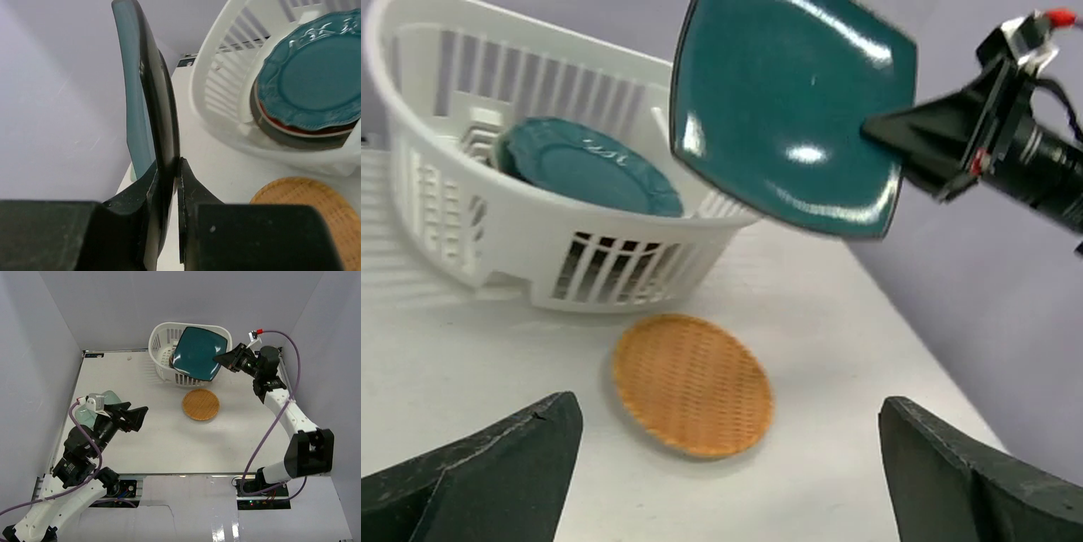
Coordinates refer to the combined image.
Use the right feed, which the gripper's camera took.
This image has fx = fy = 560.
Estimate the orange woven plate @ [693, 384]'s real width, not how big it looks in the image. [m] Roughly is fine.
Just about 0.18 metres.

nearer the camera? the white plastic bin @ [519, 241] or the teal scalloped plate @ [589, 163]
Closer: the white plastic bin

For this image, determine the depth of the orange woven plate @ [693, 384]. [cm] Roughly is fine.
Roughly 59 centimetres.

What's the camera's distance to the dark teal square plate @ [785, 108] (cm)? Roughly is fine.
The dark teal square plate @ [785, 108] sits about 38 centimetres away.

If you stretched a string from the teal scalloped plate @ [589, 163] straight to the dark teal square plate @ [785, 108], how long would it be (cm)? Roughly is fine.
About 35 centimetres, straight-line.

